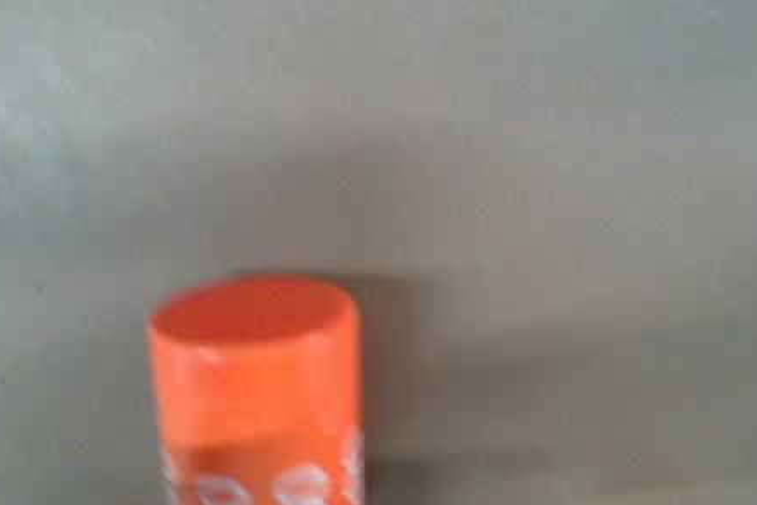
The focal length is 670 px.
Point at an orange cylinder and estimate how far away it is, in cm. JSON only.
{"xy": [258, 351], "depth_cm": 13.3}
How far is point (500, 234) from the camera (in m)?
0.157
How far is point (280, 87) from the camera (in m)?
0.153
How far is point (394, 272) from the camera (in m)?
0.164
